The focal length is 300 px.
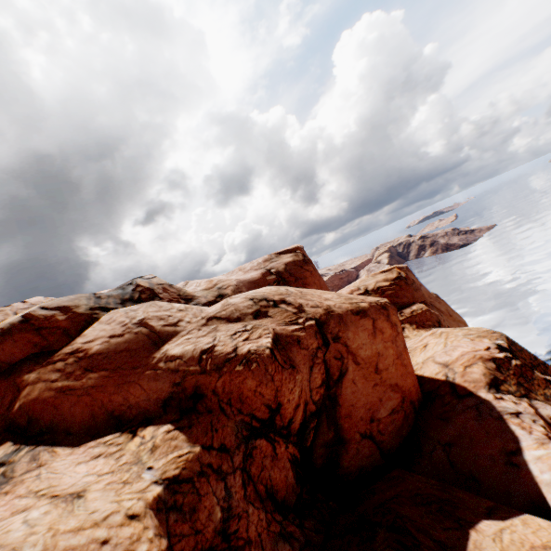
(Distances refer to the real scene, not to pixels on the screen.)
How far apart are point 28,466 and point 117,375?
440 centimetres

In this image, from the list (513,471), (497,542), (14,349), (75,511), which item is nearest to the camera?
(75,511)

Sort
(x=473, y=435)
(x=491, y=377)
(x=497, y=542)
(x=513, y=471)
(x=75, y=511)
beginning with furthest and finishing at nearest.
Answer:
(x=491, y=377), (x=473, y=435), (x=513, y=471), (x=497, y=542), (x=75, y=511)

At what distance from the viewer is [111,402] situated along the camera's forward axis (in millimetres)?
13291

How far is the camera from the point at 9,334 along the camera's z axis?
624 inches

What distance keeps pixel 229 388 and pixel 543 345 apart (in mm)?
50848

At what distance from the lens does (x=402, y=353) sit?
67.4 ft

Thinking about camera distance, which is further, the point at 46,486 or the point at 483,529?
the point at 483,529

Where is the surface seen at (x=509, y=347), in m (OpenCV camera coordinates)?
(16.74, 5.28, 21.46)

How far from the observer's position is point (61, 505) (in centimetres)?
831

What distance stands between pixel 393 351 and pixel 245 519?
13.7 m

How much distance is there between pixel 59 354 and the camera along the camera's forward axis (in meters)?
15.1

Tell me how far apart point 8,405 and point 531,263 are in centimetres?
9667

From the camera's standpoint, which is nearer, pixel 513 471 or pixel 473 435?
pixel 513 471

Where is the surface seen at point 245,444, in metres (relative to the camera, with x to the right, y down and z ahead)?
(-1.31, 7.42, 12.73)

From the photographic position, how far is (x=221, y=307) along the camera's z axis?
19.0 metres

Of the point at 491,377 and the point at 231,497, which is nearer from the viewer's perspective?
the point at 231,497

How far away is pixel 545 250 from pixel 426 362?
3158 inches

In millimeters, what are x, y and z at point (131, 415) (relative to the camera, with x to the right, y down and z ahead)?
(-6504, 6372, 13092)

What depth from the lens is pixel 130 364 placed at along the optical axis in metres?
14.7

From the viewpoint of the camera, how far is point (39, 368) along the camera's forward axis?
563 inches

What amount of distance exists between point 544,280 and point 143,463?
7997 centimetres

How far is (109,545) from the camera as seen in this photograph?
24.4 feet
